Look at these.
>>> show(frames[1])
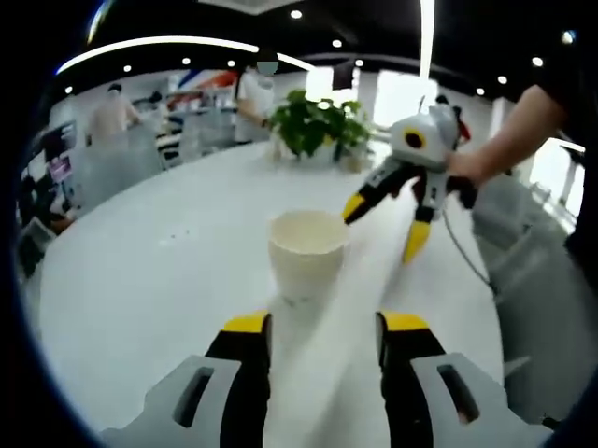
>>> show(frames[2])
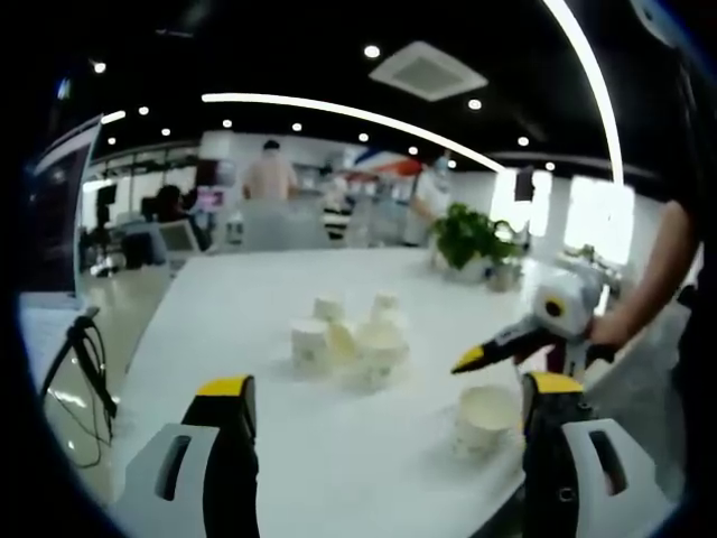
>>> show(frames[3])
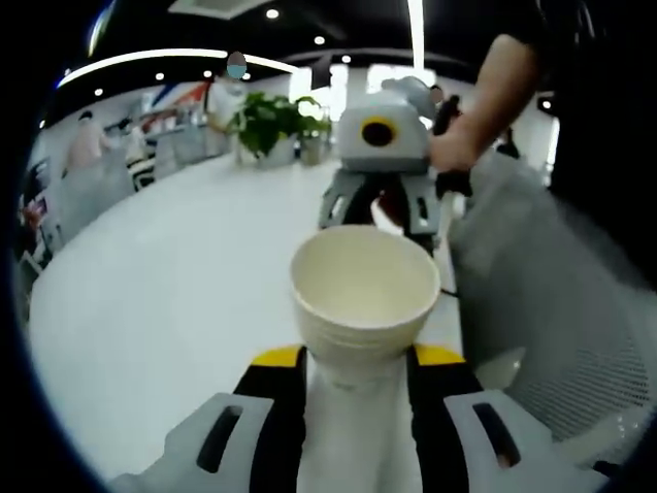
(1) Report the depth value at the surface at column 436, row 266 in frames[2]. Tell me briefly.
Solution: It's roughly 1.071 metres from the lens.
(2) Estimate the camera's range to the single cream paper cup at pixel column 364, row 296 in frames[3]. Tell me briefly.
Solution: Around 0.133 metres.
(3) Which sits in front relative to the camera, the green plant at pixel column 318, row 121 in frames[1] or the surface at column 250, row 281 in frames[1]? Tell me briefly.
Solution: The surface at column 250, row 281 in frames[1] is in front.
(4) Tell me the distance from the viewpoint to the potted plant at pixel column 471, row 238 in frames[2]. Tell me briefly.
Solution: The potted plant at pixel column 471, row 238 in frames[2] sits about 0.814 metres away.
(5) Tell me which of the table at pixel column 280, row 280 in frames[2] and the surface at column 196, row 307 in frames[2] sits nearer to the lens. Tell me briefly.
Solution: The surface at column 196, row 307 in frames[2] is the nearer one.
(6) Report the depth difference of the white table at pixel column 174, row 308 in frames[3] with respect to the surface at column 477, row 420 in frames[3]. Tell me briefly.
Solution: About 0.171 metres further away.
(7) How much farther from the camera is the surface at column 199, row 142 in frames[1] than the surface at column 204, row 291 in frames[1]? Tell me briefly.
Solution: 1.490 metres.
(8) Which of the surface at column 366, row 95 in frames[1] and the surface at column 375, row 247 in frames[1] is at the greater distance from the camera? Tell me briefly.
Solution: The surface at column 366, row 95 in frames[1] is further.
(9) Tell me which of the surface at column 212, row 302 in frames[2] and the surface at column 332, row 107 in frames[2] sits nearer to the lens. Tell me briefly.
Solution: Should be the surface at column 212, row 302 in frames[2].
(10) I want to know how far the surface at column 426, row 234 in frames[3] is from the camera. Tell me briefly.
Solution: Roughly 0.151 metres from the viewpoint.
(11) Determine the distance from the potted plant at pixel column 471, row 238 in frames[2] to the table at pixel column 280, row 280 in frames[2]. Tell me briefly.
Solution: The distance is about 0.670 metres.
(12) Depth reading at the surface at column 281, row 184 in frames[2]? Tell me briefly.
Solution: Somewhere near 2.194 metres.
